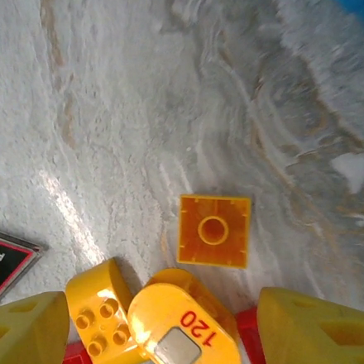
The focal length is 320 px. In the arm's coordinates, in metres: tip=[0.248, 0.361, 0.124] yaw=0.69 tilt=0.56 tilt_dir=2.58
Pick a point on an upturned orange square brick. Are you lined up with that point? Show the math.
Upturned orange square brick: pixel (212, 230)
Going straight down, the gripper lands at: (188, 267)
Offset right in the picture ≈ 0.013 m
Offset up in the picture ≈ 0.017 m
Picture right, in the arm's axes = (cos(yaw), sin(yaw)) = (cos(0.69), sin(0.69)) = (0.771, 0.637)
Picture up, in the arm's axes = (-sin(yaw), cos(yaw)) = (-0.637, 0.771)
Move = offset right * picture right + offset up * picture up = 0.013 * (0.771, 0.637) + 0.017 * (-0.637, 0.771) = (-0.001, 0.021) m
Goal = tip + move = (0.248, 0.361) + (-0.001, 0.021) = (0.247, 0.382) m
Length of the move = sqrt((-0.001)^2 + 0.021^2) = 0.021 m
Lined up (within 0.02 m)? 0.021 >= 0.02, so no
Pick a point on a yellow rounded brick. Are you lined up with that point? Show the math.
Yellow rounded brick: pixel (97, 325)
Going straight down, the gripper lands at: (188, 267)
Offset right in the picture ≈ -0.053 m
Offset up in the picture ≈ -0.036 m
Picture right, in the arm's axes = (cos(yaw), sin(yaw)) = (cos(0.69), sin(0.69)) = (0.771, 0.637)
Picture up, in the arm's axes = (-sin(yaw), cos(yaw)) = (-0.637, 0.771)
Move = offset right * picture right + offset up * picture up = -0.053 * (0.771, 0.637) + (-0.036) * (-0.637, 0.771) = (-0.018, -0.062) m
Goal = tip + move = (0.248, 0.361) + (-0.018, -0.062) = (0.230, 0.299) m
Length of the move = sqrt((-0.018)^2 + (-0.062)^2) = 0.065 m
Lined up (within 0.02 m)? 0.065 >= 0.02, so no
